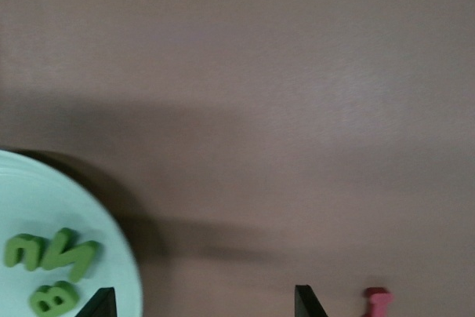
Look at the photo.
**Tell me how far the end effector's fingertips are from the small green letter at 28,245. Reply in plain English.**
Measured at the fingertips, my distance to the small green letter at 28,245 is 5.4 inches.

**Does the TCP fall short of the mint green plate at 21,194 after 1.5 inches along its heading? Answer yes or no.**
yes

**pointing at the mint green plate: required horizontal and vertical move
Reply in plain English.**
Depth aside, aligning with the mint green plate needs a move of 5.2 inches to the left and 1.7 inches up.

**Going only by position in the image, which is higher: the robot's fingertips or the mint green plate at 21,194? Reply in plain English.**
In the image, the mint green plate at 21,194 appears higher than the robot's fingertips.

